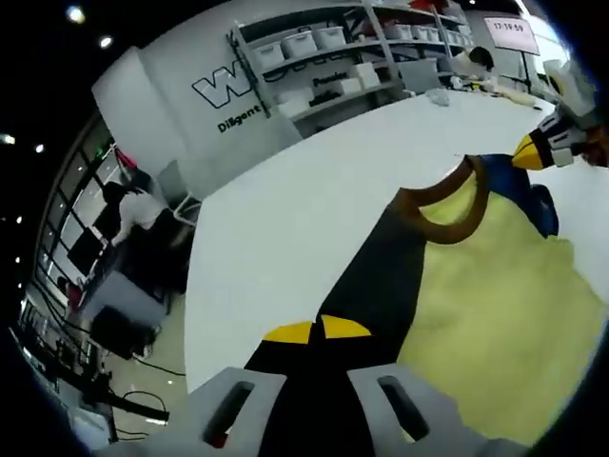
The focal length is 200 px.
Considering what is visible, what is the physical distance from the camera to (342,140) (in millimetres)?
647

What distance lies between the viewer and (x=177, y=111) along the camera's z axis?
1.643 metres

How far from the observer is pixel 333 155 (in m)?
0.577

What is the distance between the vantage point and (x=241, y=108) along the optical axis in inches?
76.74

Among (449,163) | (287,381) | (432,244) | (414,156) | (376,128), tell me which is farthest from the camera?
(376,128)

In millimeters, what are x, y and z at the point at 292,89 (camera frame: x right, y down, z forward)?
(-197, -1684, 2027)

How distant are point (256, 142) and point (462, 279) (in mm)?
920

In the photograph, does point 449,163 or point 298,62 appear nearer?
point 449,163

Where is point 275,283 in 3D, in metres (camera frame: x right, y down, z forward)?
(-0.054, 0.089, 0.316)

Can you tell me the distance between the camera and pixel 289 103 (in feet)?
5.283

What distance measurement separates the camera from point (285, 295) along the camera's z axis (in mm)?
290

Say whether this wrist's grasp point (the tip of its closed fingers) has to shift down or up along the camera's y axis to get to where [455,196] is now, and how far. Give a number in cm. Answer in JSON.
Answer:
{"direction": "up", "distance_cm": 8.2}

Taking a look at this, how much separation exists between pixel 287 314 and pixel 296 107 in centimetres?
186.8

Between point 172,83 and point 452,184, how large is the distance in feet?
8.646

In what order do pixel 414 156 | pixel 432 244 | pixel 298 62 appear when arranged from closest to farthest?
pixel 432 244 → pixel 414 156 → pixel 298 62

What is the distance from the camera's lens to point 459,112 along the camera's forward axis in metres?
0.533

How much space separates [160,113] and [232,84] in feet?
2.890

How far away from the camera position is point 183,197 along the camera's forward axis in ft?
5.381

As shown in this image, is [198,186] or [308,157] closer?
[308,157]

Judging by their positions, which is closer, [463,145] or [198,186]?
[463,145]

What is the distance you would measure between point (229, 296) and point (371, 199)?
32.0 centimetres

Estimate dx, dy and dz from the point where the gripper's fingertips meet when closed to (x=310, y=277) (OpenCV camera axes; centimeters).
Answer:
(0.5, 2.4, 17.3)

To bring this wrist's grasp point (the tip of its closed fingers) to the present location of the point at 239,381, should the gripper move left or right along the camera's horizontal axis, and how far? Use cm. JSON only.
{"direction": "left", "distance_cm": 2.2}

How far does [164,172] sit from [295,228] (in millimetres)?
1836

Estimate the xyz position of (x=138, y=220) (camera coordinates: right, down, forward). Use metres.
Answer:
(-1.432, -0.063, 1.247)

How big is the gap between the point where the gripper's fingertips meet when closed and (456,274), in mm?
141

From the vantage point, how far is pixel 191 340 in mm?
284
